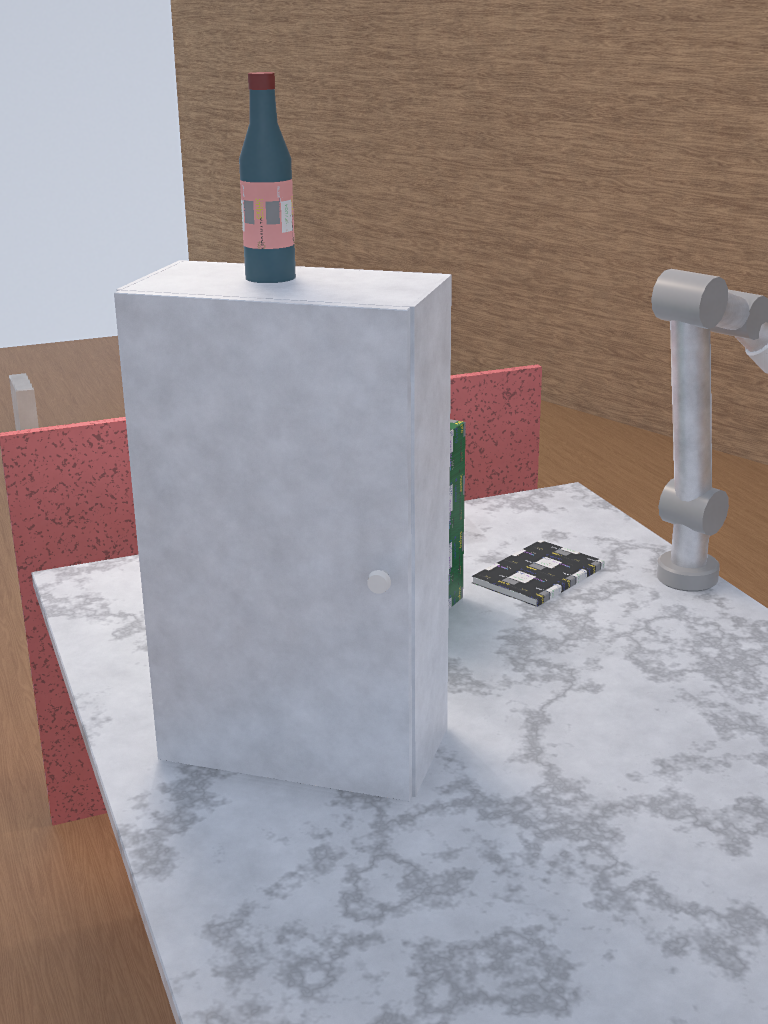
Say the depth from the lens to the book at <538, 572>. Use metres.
2.2 m.
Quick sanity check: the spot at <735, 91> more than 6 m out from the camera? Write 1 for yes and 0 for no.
0
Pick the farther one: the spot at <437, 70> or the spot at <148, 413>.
The spot at <437, 70>.
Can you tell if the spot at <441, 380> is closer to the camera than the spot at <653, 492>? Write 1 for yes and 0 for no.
1
